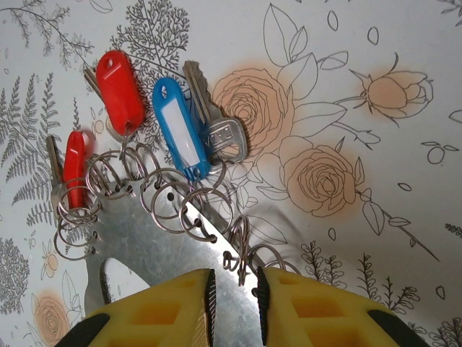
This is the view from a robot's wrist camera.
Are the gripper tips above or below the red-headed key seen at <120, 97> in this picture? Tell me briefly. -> In the picture, the gripper tips are below the red-headed key seen at <120, 97>.
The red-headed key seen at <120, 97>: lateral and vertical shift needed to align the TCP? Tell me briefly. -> About 2.3 inches left and 1.8 inches up.
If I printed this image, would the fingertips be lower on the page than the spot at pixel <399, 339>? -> No.
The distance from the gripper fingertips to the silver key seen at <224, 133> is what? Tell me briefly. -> Estimated at 2.4 inches.
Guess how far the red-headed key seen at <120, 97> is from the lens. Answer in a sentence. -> The red-headed key seen at <120, 97> sits about 5.7 inches away.
